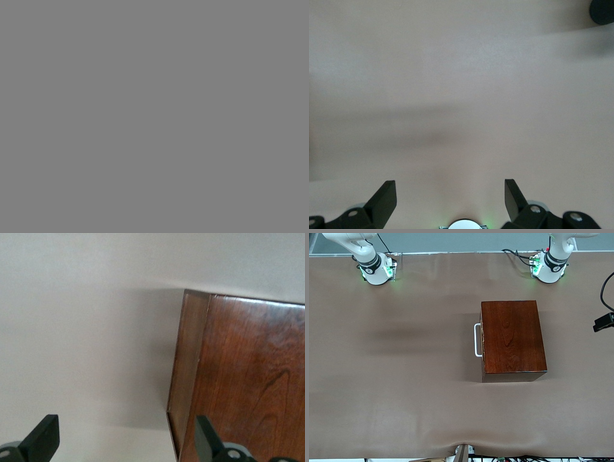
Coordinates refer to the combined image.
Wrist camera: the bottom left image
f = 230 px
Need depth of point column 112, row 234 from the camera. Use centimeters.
52.9 cm
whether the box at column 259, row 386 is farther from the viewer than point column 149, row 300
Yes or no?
no
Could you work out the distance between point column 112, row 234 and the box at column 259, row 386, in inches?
17.7 in
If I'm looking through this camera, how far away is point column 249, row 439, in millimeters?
451 mm
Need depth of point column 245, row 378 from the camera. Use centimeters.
41.6 cm
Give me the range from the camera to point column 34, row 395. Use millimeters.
628 mm
